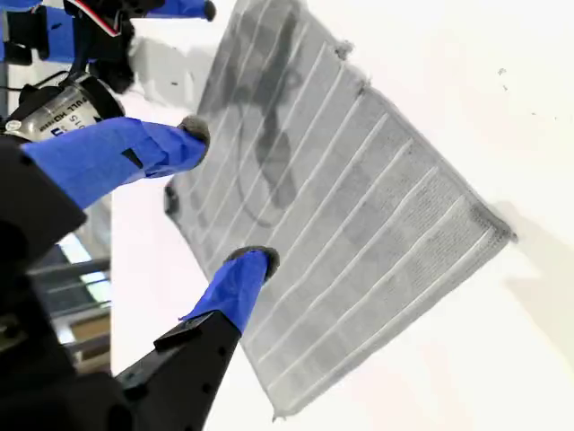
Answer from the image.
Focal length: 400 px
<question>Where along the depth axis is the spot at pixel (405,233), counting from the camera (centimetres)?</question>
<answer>27.4cm</answer>
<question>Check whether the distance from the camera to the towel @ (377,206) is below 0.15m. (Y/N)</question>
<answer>N</answer>
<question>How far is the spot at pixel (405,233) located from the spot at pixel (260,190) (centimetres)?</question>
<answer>15.7cm</answer>
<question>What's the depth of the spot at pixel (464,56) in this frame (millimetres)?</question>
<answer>234mm</answer>
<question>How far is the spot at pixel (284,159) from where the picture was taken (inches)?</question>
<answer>14.0in</answer>
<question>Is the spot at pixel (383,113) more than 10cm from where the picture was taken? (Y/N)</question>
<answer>Y</answer>
